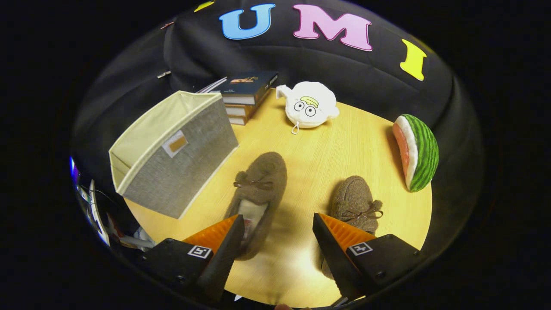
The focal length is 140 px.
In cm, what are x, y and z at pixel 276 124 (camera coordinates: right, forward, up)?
(-0.9, 43.7, 13.1)

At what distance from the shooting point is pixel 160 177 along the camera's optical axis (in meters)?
0.170

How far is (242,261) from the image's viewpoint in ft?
0.615

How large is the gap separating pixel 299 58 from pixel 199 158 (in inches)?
26.63

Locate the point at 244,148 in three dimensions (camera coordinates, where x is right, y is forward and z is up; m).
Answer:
(-0.095, 0.373, 0.038)

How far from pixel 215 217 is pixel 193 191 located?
8.3cm

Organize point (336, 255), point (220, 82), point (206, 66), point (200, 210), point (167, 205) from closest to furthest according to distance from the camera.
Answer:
1. point (336, 255)
2. point (167, 205)
3. point (200, 210)
4. point (220, 82)
5. point (206, 66)

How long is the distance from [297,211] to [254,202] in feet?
0.338

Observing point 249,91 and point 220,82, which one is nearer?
point 249,91

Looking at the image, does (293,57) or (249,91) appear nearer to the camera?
(249,91)

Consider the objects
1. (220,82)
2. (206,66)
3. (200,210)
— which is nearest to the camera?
(200,210)

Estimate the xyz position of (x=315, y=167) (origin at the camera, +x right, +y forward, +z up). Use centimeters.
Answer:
(8.4, 32.5, -1.9)

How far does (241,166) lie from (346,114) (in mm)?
450

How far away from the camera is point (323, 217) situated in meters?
0.129

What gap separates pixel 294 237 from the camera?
0.725 ft

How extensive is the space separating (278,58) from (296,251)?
2.791 feet

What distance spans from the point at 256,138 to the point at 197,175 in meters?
0.203

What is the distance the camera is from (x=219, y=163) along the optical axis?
0.331m

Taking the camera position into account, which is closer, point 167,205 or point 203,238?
point 203,238

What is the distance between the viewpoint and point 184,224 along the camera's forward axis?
0.753 ft

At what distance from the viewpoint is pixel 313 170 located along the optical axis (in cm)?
32.0

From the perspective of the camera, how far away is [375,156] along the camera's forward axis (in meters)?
0.338

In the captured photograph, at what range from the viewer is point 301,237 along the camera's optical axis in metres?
0.220
